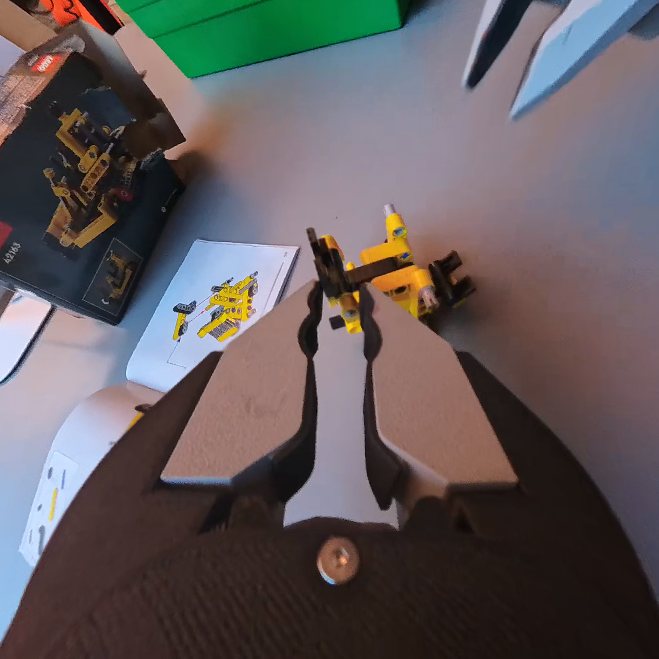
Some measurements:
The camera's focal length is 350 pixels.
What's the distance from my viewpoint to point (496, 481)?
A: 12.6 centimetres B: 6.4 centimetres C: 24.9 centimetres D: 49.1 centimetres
B
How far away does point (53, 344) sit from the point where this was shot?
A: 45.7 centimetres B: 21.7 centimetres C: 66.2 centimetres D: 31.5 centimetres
D
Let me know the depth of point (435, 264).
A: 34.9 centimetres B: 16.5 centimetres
B
